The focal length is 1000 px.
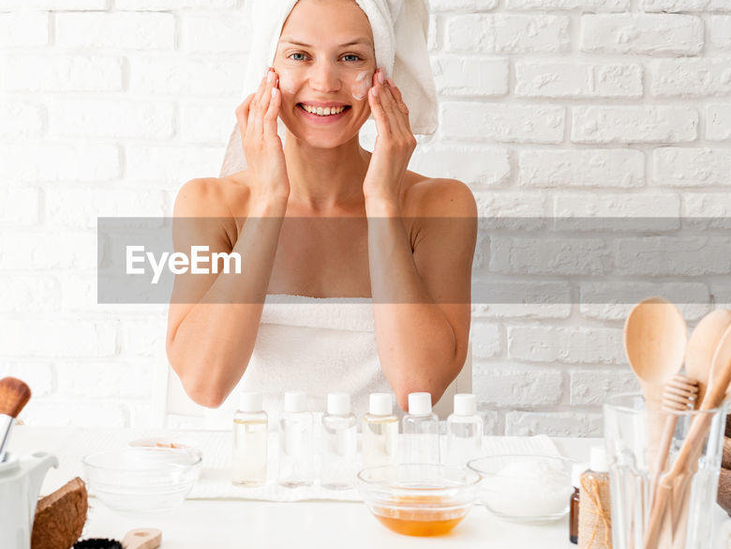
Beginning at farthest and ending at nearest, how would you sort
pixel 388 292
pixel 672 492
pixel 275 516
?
pixel 388 292
pixel 275 516
pixel 672 492

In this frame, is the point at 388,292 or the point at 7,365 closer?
the point at 388,292

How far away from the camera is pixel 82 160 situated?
2018 mm

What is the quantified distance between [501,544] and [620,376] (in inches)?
47.6

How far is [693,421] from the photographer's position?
0.77 metres

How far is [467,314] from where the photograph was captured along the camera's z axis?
5.63ft

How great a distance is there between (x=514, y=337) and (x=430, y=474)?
3.57 ft

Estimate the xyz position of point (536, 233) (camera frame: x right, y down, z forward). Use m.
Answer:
(0.34, -0.08, 2.03)

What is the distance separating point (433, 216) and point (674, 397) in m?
1.05

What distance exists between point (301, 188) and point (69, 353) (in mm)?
626

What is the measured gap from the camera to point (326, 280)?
183 cm

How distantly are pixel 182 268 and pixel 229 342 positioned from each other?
187mm

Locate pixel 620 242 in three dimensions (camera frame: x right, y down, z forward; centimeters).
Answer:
(51, -6, 205)

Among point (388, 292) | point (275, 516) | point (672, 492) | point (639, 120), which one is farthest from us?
point (639, 120)

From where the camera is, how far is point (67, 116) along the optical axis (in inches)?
78.9

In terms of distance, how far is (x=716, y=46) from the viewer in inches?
80.0

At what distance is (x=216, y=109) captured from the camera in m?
2.01

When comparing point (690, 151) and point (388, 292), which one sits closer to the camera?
point (388, 292)

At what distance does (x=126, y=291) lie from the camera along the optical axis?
2.06 metres

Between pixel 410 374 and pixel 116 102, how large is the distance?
0.87 metres

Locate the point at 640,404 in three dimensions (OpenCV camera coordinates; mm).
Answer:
(217, 102, 818)

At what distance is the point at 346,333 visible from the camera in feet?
5.51
